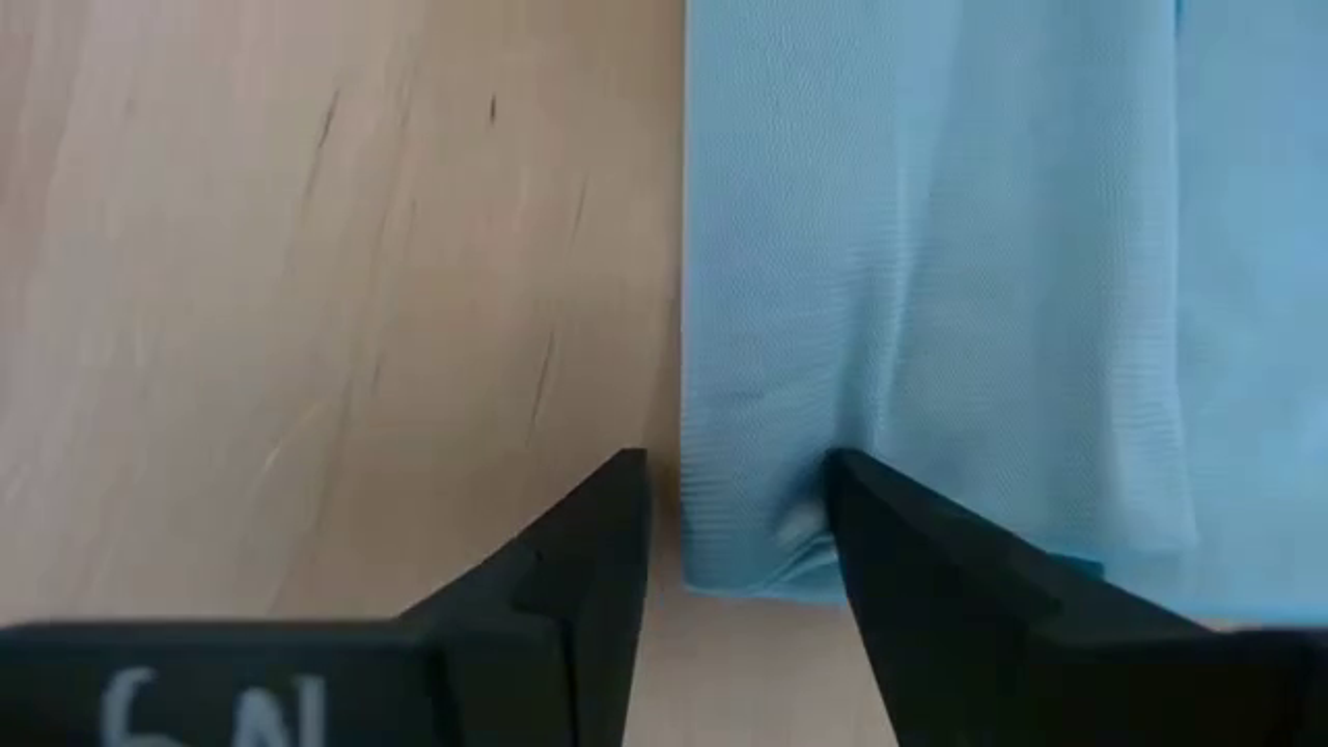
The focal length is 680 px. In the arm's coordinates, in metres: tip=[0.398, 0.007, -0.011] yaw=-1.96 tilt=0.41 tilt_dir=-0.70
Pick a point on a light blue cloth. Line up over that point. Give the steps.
Light blue cloth: pixel (1007, 272)
Where the gripper would land: (726, 489)
Error right in the image ~ 0.047 m
Error up in the image ~ 0.036 m
Image right, in the arm's axes = (cos(yaw), sin(yaw)) = (cos(-1.96), sin(-1.96)) = (-0.379, -0.925)
Image up, in the arm's axes = (-sin(yaw), cos(yaw)) = (0.925, -0.379)
Move = error right * image right + error up * image up = 0.047 * (-0.379, -0.925) + 0.036 * (0.925, -0.379) = (0.015, -0.057) m
Target = tip + move = (0.398, 0.007) + (0.015, -0.057) = (0.413, -0.050) m
Length of the move = sqrt(0.015**2 + (-0.057)**2) = 0.059 m
Already lined up (within 0.02 m)? 0.059 >= 0.02, so no
